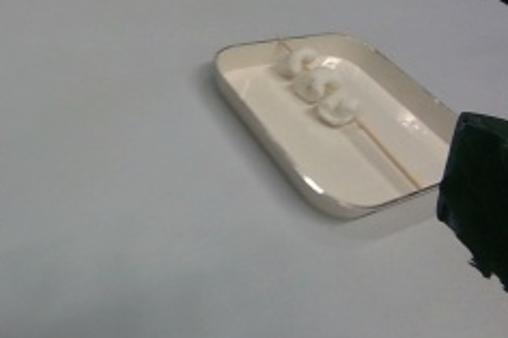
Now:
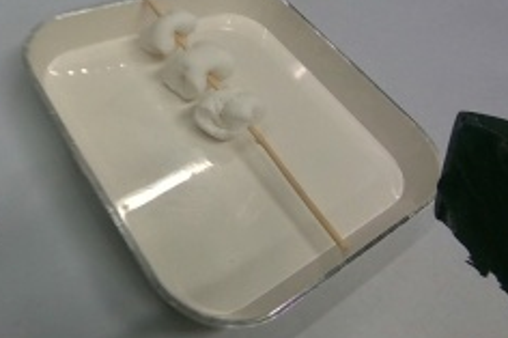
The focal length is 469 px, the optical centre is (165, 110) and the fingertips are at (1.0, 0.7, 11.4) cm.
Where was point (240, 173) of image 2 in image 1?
[347, 146]
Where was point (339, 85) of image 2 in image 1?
[411, 102]
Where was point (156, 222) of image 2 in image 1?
[298, 163]
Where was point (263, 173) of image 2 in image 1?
[364, 147]
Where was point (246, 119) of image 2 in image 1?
[353, 111]
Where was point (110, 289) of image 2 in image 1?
[275, 192]
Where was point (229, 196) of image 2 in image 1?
[341, 157]
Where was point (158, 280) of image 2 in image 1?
[304, 182]
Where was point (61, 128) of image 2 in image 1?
[240, 106]
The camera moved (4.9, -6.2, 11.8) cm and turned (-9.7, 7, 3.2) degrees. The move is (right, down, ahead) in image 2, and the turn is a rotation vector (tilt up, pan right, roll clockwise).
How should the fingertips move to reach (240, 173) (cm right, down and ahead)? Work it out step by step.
Same point in image 1: (347, 146)
Lens distortion: small
Without the rotation = (347, 146) rotated by (9.7, -7, -3.2) degrees = (284, 58)
Parallax in y = 58 - 173 = -115 px
Pixels from centre = 58 - 110 = -52 px
Depth = (focal length * move down - pixels from centre * move ahead) / parallax = (469 * (-6.2) - (-52) * 11.8) / (-115) = (-2907.8 - (-613.6)) / (-115) = -2294.2 / (-115) = 19.9 cm
Right of the camera = (x - centre x) * depth / focal length = (240 - 165) * 19.9 / 469 = 3.2 cm
Down from the camera = (y - centre y) * depth / focal length = (173 - 110) * 19.9 / 469 = 2.7 cm
Offset = (right, down, depth) - fingertips = (3.2, 2.7, 19.9) - (1.0, 0.7, 11.4) = (2.2, 2.0, 8.5) cm
Between the fingers? no
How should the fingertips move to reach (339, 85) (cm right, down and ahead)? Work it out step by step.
Same point in image 1: (411, 102)
Lens distortion: small
Without the rotation = (411, 102) rotated by (9.7, -7, -3.2) degrees = (343, 12)
Parallax in y = 12 - 85 = -73 px
Pixels from centre = 12 - 110 = -98 px
Depth = (focal length * move down - pixels from centre * move ahead) / parallax = (469 * (-6.2) - (-98) * 11.8) / (-73) = (-2907.8 - (-1156.4)) / (-73) = -1751.4 / (-73) = 24.0 cm
Right of the camera = (x - centre x) * depth / focal length = (339 - 165) * 24.0 / 469 = 8.9 cm
Down from the camera = (y - centre y) * depth / focal length = (85 - 110) * 24.0 / 469 = -1.3 cm
Offset = (right, down, depth) - fingertips = (8.9, -1.3, 24.0) - (1.0, 0.7, 11.4) = (7.9, -2.0, 12.6) cm
Between the fingers? no
